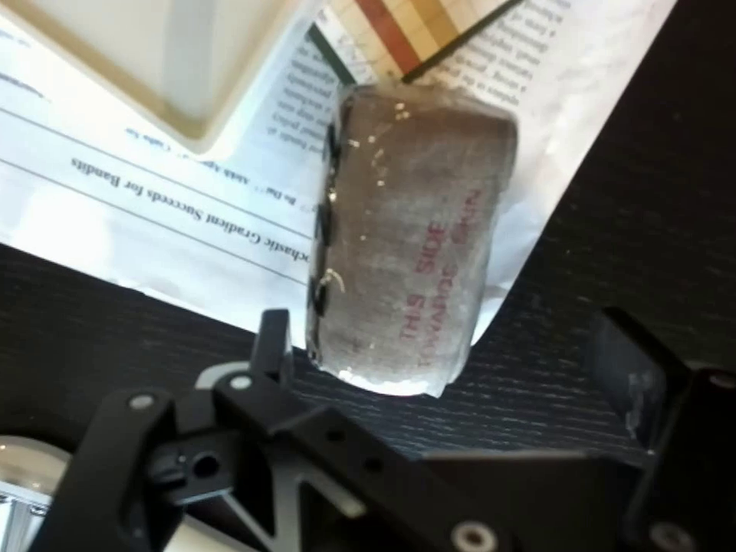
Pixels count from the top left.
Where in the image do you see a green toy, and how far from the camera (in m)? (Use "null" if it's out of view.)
null

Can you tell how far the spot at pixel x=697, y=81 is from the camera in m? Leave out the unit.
0.177

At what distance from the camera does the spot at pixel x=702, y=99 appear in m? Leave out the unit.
0.179

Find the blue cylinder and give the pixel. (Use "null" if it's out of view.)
null

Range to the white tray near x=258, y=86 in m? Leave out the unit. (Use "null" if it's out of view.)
0.169

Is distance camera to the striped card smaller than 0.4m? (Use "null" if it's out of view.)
Yes.

